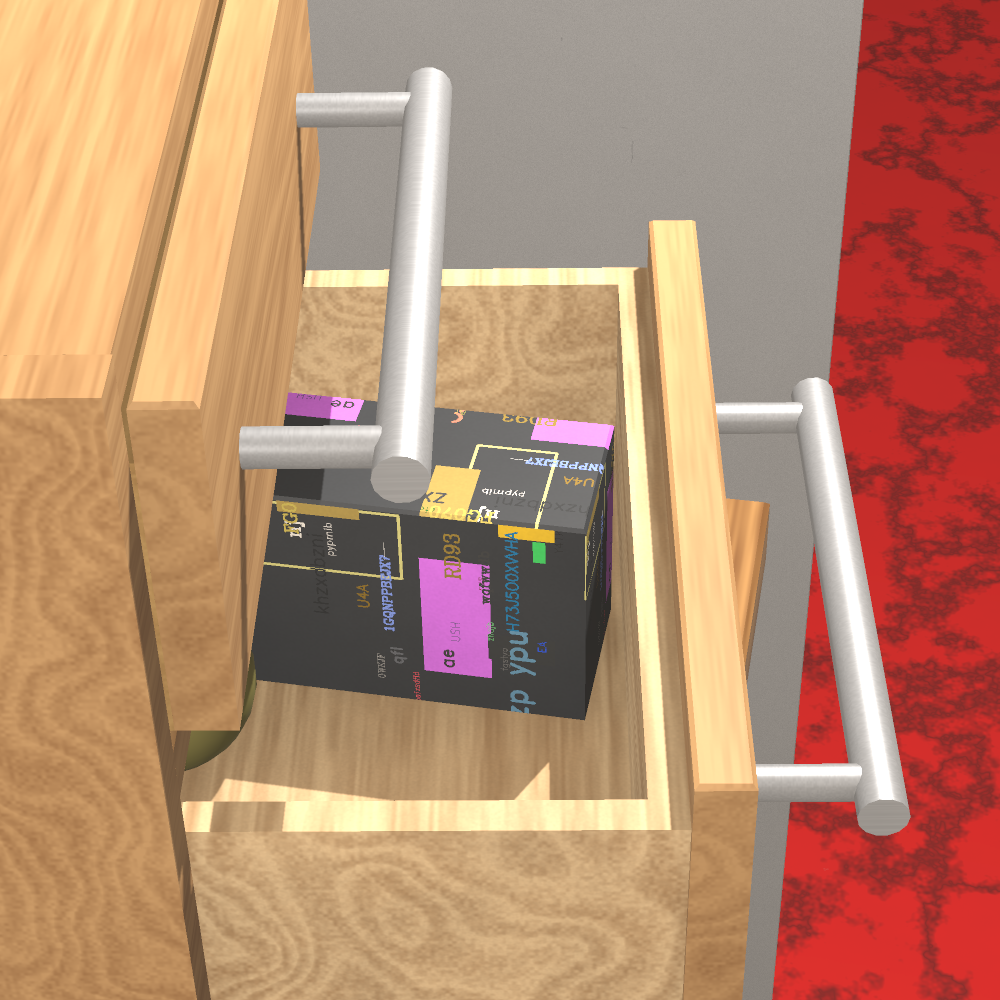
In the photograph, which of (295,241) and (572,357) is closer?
(295,241)

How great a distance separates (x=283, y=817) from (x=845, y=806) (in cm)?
124.0

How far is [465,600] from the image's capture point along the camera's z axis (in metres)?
0.52

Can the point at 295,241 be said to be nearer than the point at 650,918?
No

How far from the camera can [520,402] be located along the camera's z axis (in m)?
0.60

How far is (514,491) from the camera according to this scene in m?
0.51

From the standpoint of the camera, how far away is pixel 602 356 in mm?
591

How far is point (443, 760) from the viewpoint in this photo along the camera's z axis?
0.53 m

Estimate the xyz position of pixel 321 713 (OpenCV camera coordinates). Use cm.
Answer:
(-4.3, 5.2, 53.9)

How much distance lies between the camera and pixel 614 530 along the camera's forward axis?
592 millimetres

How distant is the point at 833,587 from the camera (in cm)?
51.1

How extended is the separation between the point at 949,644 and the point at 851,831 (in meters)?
0.22

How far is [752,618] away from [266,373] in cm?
30.8

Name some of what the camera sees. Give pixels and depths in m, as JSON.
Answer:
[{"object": "box", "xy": [445, 566], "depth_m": 0.513}]

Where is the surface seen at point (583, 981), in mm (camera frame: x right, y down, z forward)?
(17, 98, 456)

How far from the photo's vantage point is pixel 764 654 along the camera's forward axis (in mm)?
1181

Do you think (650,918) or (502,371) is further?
(502,371)

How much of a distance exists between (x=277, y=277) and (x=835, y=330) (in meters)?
1.68
